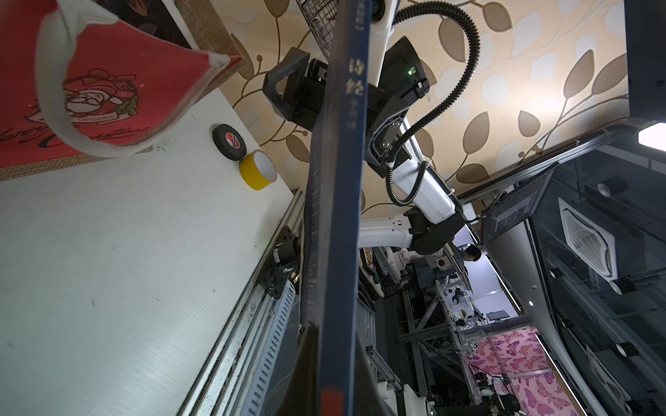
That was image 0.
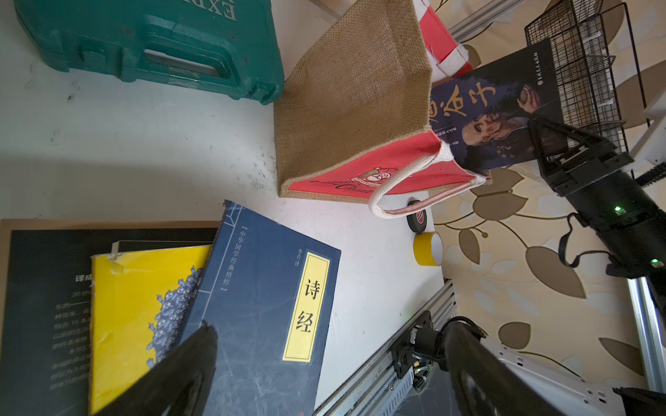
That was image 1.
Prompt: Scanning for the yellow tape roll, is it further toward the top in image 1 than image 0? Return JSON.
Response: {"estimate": "no"}

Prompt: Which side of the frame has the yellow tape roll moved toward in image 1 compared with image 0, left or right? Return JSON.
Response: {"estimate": "right"}

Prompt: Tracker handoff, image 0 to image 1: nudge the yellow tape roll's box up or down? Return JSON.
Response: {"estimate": "down"}

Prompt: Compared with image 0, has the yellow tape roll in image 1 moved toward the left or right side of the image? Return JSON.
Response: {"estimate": "right"}

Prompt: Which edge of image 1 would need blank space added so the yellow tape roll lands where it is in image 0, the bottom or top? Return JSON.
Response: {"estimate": "bottom"}

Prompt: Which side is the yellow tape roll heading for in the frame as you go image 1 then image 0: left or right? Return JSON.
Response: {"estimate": "left"}

